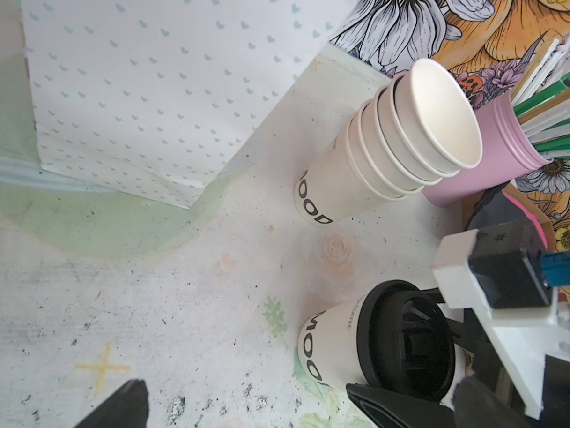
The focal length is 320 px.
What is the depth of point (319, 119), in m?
0.412
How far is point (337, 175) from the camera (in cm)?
29.9
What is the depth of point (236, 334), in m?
0.268
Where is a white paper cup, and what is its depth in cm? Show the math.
Location: (387, 163)
Endpoints: (361, 113), (418, 190)
Apparent size = √((418 − 361)² + (190 − 113)²) = 96 px
Actual size ≈ 7.8 cm
Depth = focal length × actual size ÷ apparent size = 320 × 7.8 ÷ 96 = 26.0 cm
